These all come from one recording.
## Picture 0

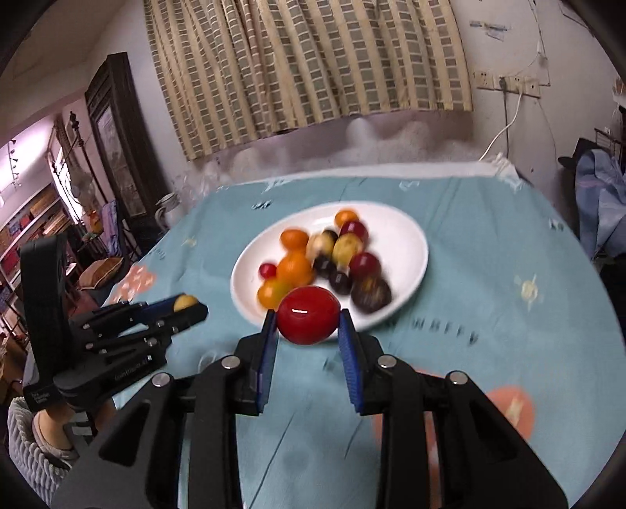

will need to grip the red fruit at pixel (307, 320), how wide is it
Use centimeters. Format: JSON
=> {"estimate_cm": 3.0}
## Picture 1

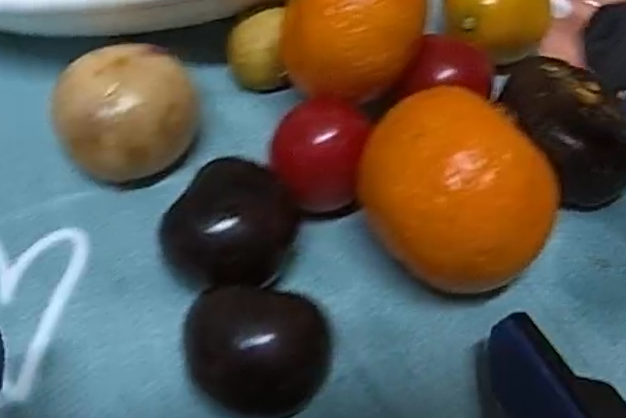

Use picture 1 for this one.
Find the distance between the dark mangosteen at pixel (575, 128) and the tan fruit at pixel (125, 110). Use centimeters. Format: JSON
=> {"estimate_cm": 11.3}
